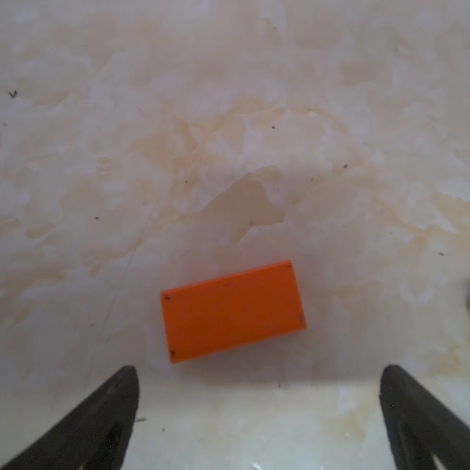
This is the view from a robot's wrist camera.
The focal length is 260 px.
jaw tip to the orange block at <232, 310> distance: 31 millimetres.
